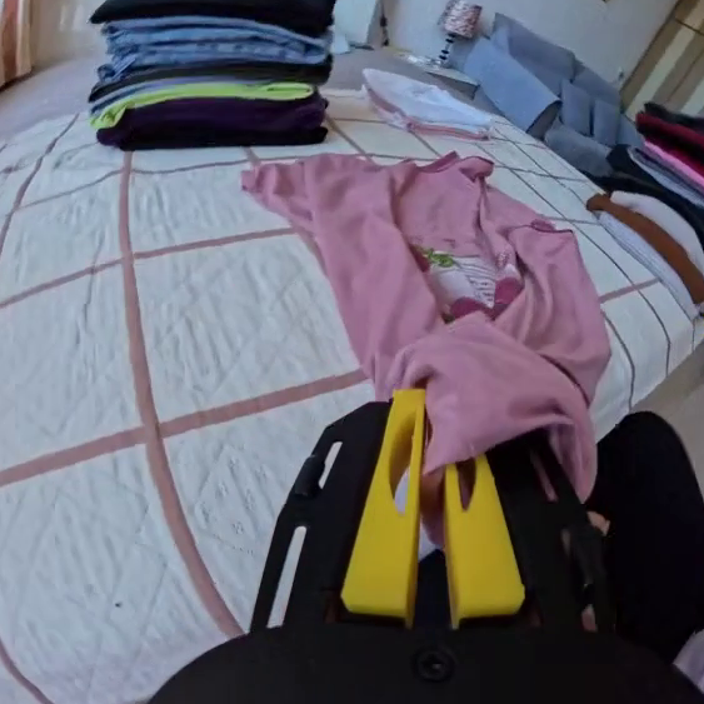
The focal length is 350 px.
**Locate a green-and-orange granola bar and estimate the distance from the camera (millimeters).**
not in frame

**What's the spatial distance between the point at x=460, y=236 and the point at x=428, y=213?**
55mm

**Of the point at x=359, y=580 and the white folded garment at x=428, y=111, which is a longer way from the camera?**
the white folded garment at x=428, y=111

